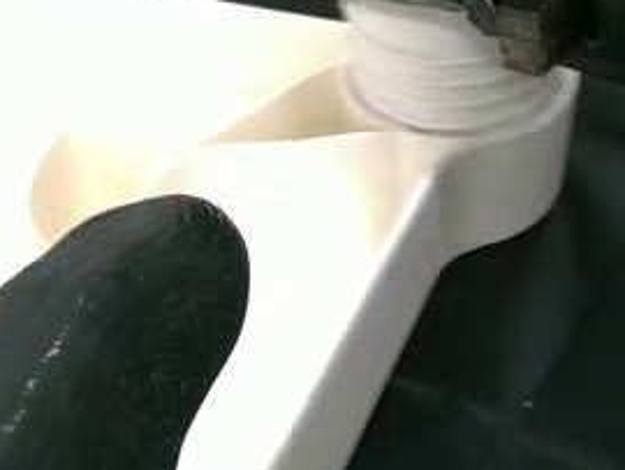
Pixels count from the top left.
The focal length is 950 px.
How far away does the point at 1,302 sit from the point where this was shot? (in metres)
0.077 metres
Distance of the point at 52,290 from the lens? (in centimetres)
7.6 centimetres
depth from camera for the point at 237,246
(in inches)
4.0 inches
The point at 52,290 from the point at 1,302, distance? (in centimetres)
0.5 centimetres
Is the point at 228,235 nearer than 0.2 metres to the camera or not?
Yes
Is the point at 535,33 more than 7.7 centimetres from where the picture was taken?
Yes
